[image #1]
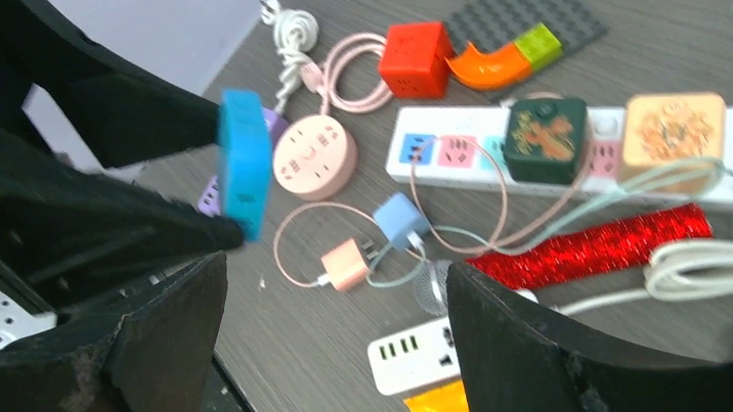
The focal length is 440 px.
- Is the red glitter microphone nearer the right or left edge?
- Right
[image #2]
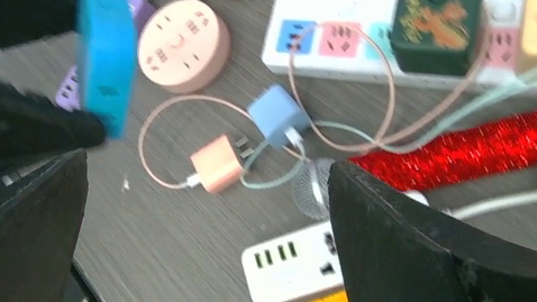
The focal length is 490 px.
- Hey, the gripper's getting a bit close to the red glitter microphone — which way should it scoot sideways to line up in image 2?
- Right
